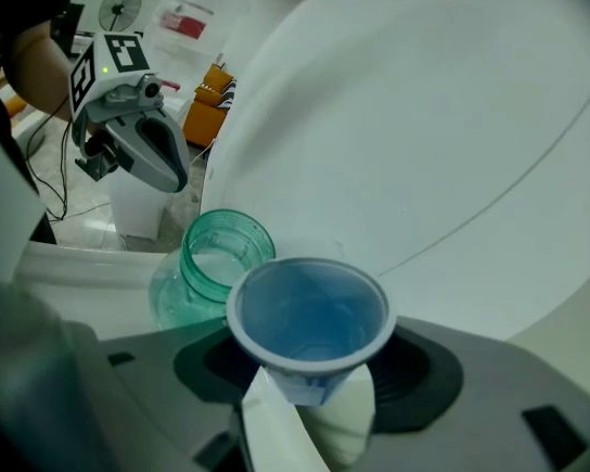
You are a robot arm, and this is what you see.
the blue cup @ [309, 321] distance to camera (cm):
10
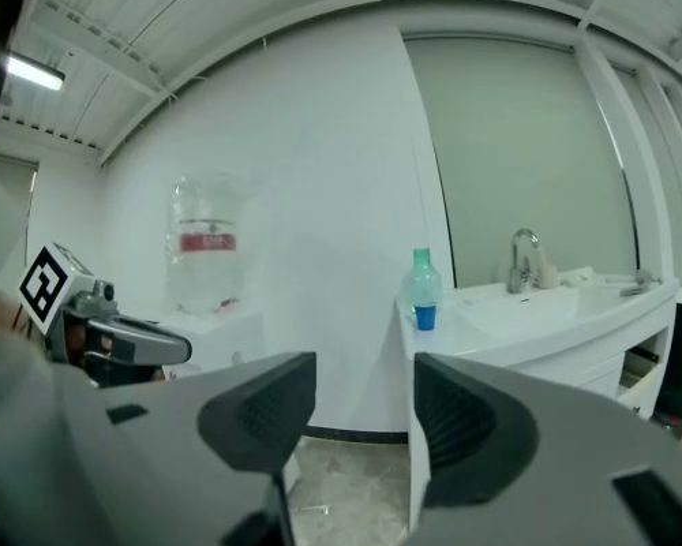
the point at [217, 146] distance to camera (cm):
115
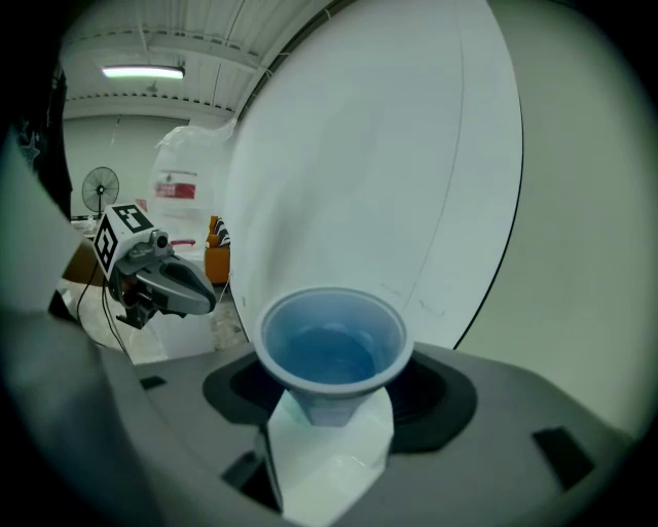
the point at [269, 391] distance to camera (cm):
7
